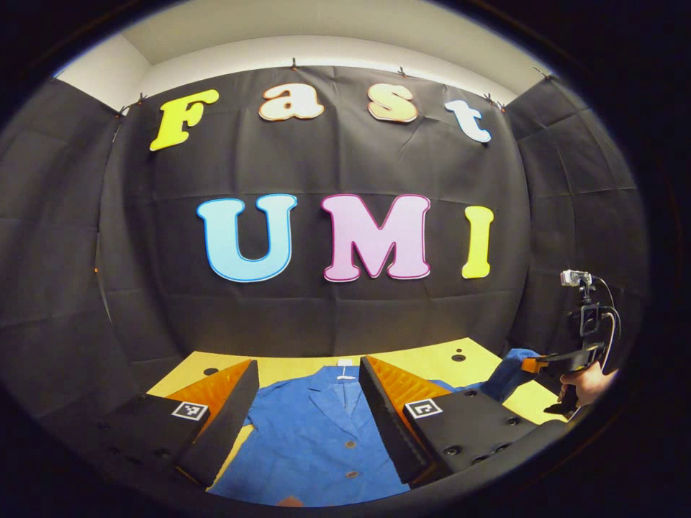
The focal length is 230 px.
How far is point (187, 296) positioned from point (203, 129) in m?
0.738

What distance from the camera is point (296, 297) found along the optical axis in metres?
0.745

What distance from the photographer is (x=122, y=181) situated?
1.864 ft

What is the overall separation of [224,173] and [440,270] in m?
0.836

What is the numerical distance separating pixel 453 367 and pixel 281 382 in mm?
536

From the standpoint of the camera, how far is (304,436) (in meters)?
0.339

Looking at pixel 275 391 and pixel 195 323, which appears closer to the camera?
pixel 275 391

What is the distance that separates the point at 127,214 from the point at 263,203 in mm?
614

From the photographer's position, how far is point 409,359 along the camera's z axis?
0.706m

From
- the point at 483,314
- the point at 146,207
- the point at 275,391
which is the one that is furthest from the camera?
the point at 483,314

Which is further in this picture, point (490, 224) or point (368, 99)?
point (490, 224)

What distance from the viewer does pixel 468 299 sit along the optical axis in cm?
79.8

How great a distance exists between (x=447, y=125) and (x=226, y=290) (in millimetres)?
1082

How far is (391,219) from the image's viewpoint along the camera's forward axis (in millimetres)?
732

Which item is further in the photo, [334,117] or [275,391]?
[334,117]

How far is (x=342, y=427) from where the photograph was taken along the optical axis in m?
0.374

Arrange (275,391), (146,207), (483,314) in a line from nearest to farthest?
(275,391) → (146,207) → (483,314)

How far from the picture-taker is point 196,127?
61.0 centimetres

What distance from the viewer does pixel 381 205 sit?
0.725m

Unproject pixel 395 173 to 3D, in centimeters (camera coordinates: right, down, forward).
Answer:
(17.6, -32.1, 71.4)

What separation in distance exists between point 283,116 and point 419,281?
811 mm

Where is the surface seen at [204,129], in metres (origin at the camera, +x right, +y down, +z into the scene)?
(-0.498, -0.572, 0.617)

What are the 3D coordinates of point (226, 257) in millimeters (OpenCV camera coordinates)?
(-394, -9, 693)
